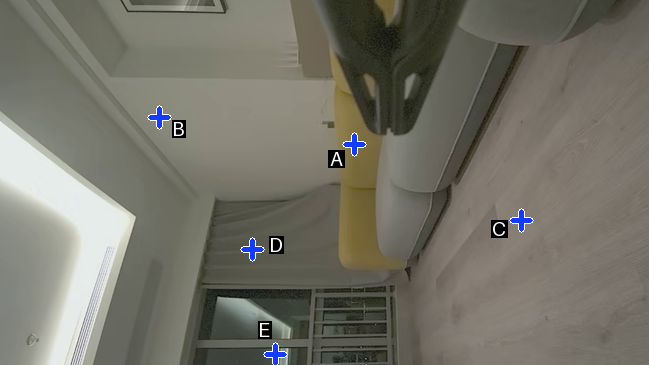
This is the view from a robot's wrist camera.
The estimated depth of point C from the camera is 1.09 meters.
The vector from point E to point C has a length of 3.34 meters.
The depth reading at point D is 3.92 meters.
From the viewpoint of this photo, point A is 2.54 meters away.
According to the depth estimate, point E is 3.84 meters from the camera.
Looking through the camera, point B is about 3.04 meters away.
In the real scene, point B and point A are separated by 1.55 meters, point to point.
